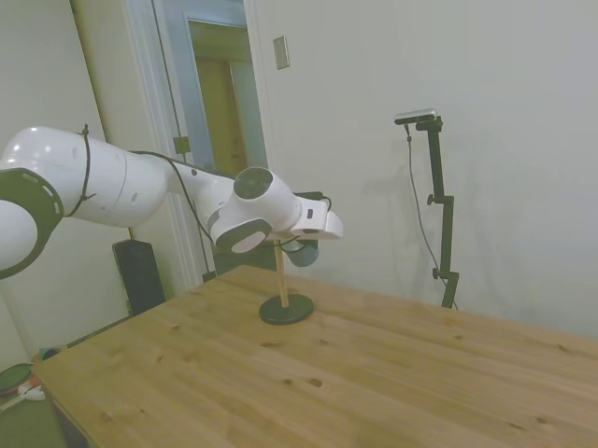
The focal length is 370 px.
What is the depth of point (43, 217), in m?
0.383
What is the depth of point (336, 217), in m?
0.781
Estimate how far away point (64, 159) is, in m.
0.437
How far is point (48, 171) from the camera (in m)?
0.425
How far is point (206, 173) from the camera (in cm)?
70.4
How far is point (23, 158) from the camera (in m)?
0.418
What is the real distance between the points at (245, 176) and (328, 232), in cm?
21.6
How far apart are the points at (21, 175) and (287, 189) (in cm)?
39.9
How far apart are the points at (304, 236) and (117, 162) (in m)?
0.434
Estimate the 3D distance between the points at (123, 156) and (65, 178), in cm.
8.2
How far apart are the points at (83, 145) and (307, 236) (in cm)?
47.8
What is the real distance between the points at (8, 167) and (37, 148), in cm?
3.6
